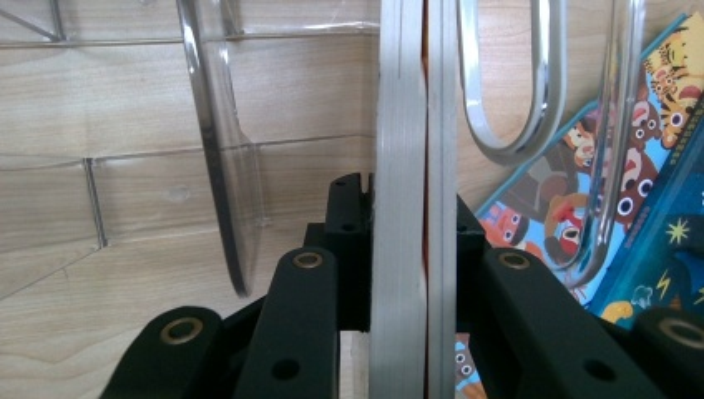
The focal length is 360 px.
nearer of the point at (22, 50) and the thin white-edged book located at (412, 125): thin white-edged book located at (412, 125)
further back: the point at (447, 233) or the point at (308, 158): point at (308, 158)
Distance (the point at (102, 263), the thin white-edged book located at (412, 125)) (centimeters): 19.8
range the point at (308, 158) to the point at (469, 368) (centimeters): 16.2
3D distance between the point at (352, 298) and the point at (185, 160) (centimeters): 14.8
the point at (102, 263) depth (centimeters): 19.3
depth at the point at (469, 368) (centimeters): 22.3
